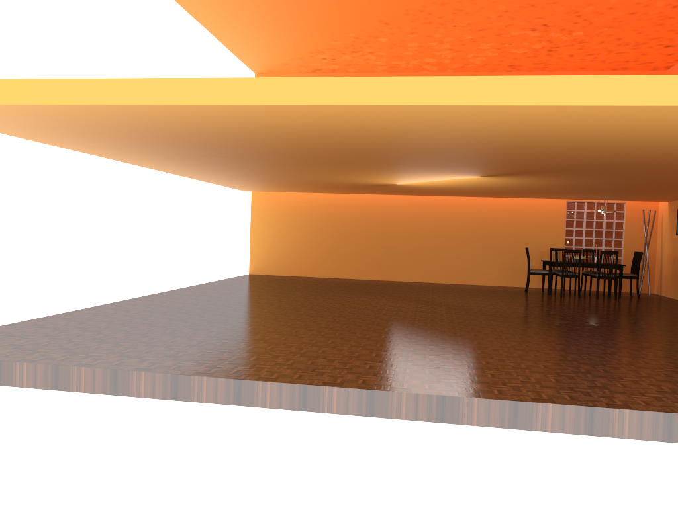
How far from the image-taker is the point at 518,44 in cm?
981

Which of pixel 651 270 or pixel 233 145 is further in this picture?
pixel 651 270

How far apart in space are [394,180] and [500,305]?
230cm

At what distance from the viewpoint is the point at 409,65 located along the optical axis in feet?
37.0

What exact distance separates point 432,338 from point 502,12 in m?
5.43

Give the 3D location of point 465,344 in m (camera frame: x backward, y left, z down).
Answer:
(-5.15, -1.11, 0.80)

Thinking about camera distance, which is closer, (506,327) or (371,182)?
(506,327)

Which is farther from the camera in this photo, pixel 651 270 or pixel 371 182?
pixel 651 270

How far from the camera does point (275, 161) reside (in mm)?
6511

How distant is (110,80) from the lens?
3765 millimetres

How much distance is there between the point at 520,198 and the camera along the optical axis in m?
11.5

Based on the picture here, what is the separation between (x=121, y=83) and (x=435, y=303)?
5.58 meters

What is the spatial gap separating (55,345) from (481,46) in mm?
8308

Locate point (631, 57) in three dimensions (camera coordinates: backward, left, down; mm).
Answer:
(-10258, -5118, -3441)

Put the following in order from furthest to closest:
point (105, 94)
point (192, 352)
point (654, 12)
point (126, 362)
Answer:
point (654, 12) → point (192, 352) → point (126, 362) → point (105, 94)

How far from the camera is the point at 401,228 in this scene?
1186 centimetres

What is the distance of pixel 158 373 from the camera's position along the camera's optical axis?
377 cm

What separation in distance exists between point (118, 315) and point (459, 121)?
412cm

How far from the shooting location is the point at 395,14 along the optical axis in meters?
8.68

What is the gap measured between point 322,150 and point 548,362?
273 centimetres

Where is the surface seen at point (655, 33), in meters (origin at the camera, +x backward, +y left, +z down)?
(-9.06, -4.88, -3.41)

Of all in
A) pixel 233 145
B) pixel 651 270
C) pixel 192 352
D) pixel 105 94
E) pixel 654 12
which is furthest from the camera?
pixel 651 270

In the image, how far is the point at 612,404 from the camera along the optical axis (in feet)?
11.2
